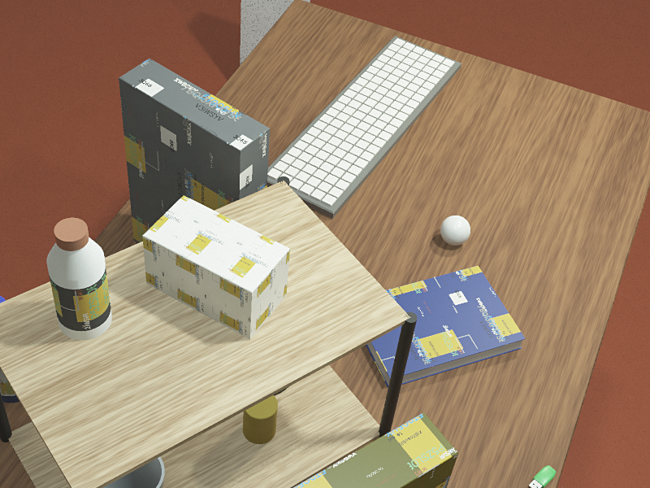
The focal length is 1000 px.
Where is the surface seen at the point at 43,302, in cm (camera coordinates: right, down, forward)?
(-28.8, 5.9, 102.2)

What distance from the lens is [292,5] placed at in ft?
5.917

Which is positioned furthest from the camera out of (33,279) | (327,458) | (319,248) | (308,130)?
(33,279)

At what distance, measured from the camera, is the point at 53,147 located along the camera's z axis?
280.9cm

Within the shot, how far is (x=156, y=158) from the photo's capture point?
4.044 ft

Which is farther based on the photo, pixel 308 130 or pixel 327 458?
pixel 308 130

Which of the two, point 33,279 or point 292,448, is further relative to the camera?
point 33,279

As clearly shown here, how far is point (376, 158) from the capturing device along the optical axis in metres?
1.527

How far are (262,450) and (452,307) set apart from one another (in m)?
0.327

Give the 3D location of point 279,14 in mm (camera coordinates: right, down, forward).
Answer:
(-124, -632, 2751)

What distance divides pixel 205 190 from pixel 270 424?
11.38 inches

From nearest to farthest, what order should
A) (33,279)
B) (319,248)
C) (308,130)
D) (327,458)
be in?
1. (319,248)
2. (327,458)
3. (308,130)
4. (33,279)

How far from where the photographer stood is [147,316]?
1.020 m

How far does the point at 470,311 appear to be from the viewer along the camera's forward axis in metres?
1.329

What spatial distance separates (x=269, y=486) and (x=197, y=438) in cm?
10.5

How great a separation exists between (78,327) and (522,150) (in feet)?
2.804

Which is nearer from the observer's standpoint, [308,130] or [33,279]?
[308,130]

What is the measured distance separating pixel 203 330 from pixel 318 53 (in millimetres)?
822

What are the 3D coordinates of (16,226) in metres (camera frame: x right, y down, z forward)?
(-0.803, -0.045, 2.600)

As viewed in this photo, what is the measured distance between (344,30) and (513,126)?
359 millimetres

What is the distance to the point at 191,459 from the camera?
1166 mm

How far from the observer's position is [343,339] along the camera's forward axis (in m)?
1.020

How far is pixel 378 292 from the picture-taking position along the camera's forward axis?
106.6 cm
